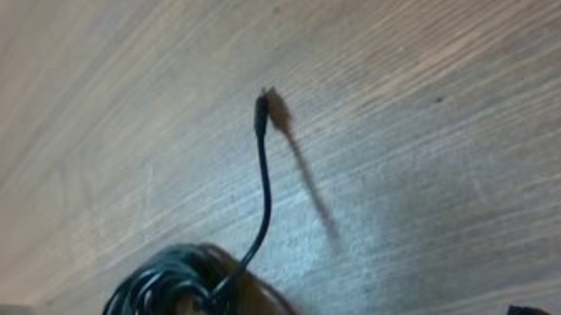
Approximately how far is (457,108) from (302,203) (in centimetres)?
8.7

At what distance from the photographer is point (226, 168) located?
0.989ft

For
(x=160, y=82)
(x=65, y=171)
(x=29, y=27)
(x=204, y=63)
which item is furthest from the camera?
(x=29, y=27)

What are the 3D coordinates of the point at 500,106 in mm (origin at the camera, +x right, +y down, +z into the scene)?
(80, -19, 201)

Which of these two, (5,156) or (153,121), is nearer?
(153,121)

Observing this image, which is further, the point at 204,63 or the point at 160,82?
the point at 160,82

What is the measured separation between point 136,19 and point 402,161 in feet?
0.79

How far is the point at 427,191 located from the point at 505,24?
70mm

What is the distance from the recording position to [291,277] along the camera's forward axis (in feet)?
0.87

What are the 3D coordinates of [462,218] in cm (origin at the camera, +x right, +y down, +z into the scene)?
(6.8, 2.3, 20.8)

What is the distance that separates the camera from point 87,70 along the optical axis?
0.43 m

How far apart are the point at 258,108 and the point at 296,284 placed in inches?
3.64

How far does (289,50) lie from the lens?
10.85 inches

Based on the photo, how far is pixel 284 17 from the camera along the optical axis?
279 millimetres

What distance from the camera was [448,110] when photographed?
21.4 cm

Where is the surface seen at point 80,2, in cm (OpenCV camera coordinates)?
(-17.2, -13.3, 44.7)

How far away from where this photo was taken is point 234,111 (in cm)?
30.1

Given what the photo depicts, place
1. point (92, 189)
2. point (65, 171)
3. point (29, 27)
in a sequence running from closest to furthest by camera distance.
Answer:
point (92, 189)
point (65, 171)
point (29, 27)

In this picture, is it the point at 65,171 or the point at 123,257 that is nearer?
the point at 123,257

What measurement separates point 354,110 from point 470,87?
0.05m

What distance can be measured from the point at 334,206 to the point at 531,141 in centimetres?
8.9

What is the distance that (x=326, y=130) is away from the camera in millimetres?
256

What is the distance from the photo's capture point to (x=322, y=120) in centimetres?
25.7
